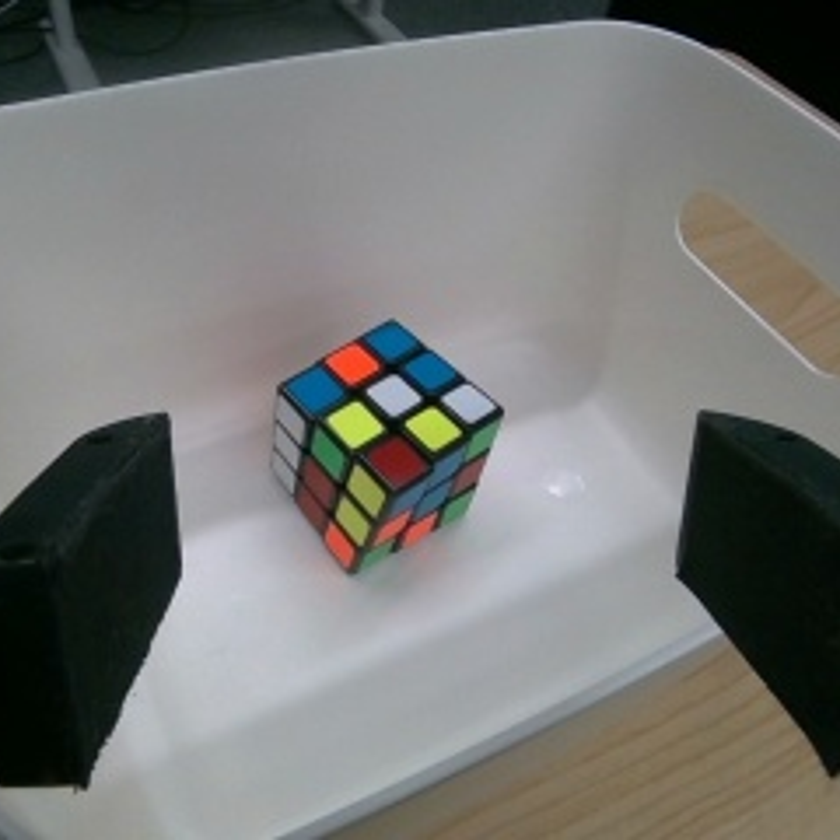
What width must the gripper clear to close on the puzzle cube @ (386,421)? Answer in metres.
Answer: 0.075 metres
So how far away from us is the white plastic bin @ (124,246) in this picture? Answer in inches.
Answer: 9.2 inches
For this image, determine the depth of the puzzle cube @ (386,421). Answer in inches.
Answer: 9.8 inches
